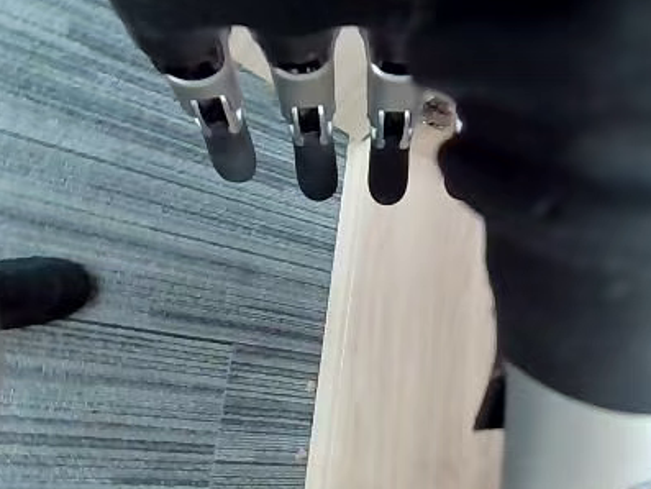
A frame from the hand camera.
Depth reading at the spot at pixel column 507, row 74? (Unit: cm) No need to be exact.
5
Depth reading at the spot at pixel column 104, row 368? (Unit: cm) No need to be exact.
57
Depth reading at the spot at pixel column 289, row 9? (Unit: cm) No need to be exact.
7
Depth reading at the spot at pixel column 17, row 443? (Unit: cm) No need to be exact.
52
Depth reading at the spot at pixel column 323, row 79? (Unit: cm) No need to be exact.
16
